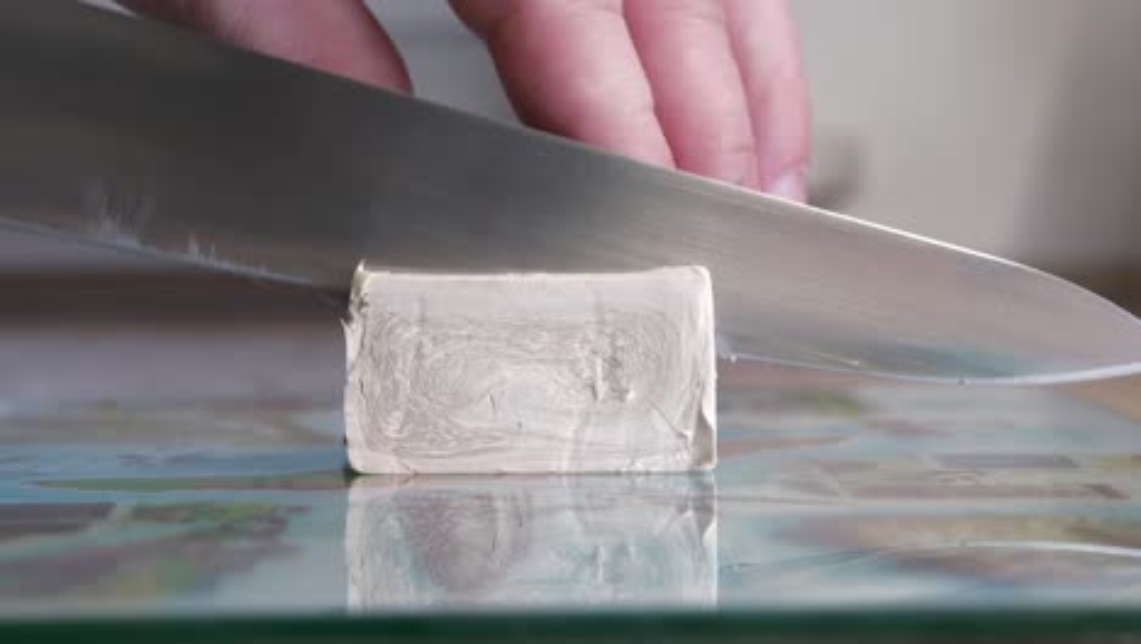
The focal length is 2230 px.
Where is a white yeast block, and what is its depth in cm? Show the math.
Position in the image: (530, 374)
Endpoints: (349, 374), (715, 364)
Size in pixels = sqrt((715 - 349)^2 + (374 - 364)^2) = 366 px
Real size: about 4.8 cm
Depth = focal length * real size / size in pixels = 2230 * 4.8 / 366 = 29.2 cm
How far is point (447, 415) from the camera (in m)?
0.293
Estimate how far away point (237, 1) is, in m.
0.341
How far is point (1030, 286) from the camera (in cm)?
31.3
